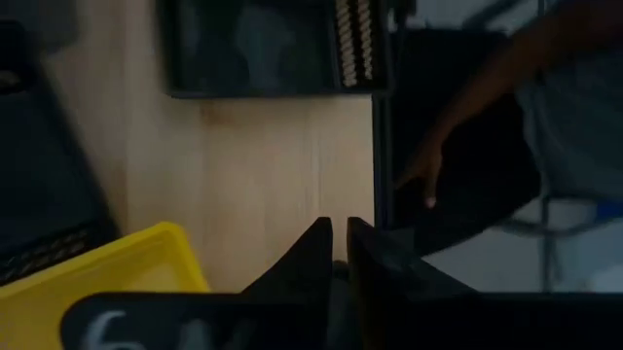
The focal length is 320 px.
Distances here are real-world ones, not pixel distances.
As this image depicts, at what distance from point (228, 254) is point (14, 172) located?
133mm

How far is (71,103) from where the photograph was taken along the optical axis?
188 mm

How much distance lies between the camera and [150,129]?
20.7cm

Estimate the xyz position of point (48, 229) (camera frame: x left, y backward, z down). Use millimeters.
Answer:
(155, -181, 30)

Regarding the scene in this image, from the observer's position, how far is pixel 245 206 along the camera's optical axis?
0.236 meters

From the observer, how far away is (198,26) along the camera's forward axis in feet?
0.723

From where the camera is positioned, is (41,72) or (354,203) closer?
(41,72)

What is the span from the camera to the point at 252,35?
0.238 m

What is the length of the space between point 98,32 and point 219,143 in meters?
0.099

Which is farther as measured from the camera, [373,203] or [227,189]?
[373,203]

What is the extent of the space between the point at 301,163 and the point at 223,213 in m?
0.073

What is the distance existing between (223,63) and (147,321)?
0.224 meters

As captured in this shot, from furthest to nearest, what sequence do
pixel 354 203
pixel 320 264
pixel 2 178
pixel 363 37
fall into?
pixel 354 203 → pixel 363 37 → pixel 2 178 → pixel 320 264

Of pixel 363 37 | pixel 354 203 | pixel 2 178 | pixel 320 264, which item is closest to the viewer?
pixel 320 264

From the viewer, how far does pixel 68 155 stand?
0.186 meters

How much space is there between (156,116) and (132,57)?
0.040m

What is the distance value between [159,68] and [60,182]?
92 millimetres

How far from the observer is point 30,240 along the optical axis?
0.583 ft

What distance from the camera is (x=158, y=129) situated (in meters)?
0.210

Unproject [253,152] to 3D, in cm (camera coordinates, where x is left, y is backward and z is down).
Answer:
(4.6, -23.9, -2.0)

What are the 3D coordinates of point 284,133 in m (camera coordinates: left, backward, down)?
(0.023, -0.251, -0.036)

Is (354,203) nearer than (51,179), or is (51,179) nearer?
(51,179)

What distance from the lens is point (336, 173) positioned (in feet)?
0.891
